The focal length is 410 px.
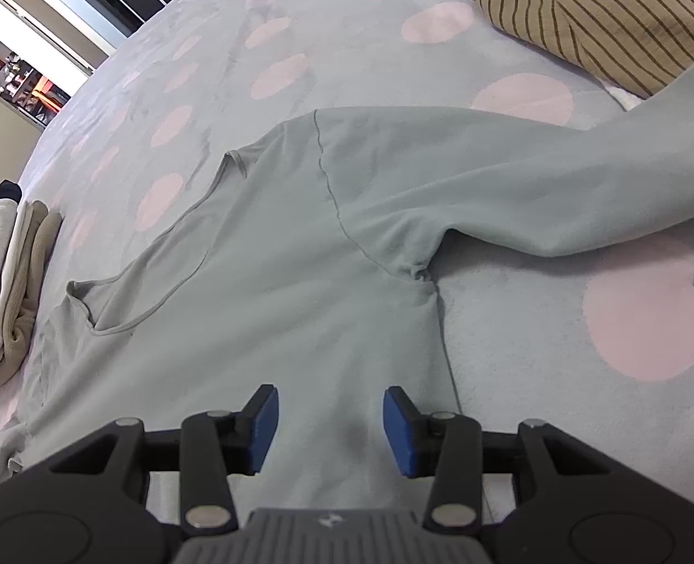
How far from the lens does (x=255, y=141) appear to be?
360 mm

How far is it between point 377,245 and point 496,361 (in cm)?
9.4

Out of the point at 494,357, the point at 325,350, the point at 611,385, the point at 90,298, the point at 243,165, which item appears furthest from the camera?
the point at 90,298

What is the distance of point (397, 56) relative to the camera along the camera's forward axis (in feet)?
1.05

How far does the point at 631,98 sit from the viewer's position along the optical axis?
0.18m

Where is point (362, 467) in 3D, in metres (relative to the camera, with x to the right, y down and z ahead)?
(0.008, 0.089, 0.188)

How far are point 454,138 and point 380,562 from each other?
0.808 feet

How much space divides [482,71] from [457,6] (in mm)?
116

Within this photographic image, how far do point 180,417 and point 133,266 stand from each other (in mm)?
174

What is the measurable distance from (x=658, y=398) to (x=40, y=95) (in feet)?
14.35

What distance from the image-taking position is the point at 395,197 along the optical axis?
24.7 cm

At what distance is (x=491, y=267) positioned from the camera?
0.20m

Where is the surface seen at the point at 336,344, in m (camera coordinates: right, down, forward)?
(-0.006, 0.034, 0.224)

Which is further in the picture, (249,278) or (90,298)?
(90,298)

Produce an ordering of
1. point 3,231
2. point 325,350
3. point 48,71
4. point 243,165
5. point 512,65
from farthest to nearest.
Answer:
point 48,71
point 3,231
point 243,165
point 512,65
point 325,350

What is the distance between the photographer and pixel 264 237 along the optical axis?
0.29m

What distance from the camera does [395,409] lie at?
0.369ft

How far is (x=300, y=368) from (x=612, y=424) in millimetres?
162

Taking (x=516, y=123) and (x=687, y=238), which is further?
(x=516, y=123)

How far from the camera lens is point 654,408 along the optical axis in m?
0.14

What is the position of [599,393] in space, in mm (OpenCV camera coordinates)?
(109, 47, 152)

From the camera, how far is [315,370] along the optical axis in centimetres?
22.3

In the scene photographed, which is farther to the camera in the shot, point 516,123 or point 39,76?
point 39,76
